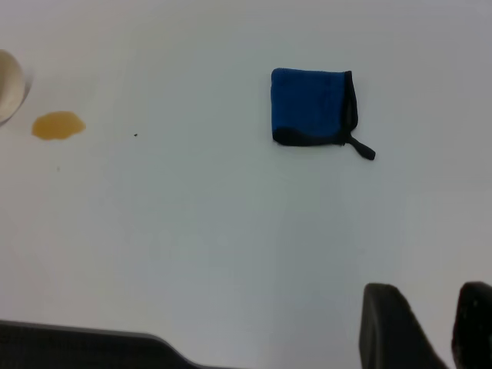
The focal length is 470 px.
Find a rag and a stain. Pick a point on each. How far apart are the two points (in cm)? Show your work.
Rag: at (311, 106), depth ≈ 59.8 cm
Stain: at (58, 126), depth ≈ 59.5 cm
Offset in the image plane ≈ 32.2 cm
Depth offset = 59.8 - 59.5 = 0.3 cm
Total distance = √(offset in the image plane² + depth offset²) = √(32.2² + 0.3²) = 32.2 cm
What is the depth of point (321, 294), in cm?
48.4
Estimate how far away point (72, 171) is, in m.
0.560
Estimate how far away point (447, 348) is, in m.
0.458
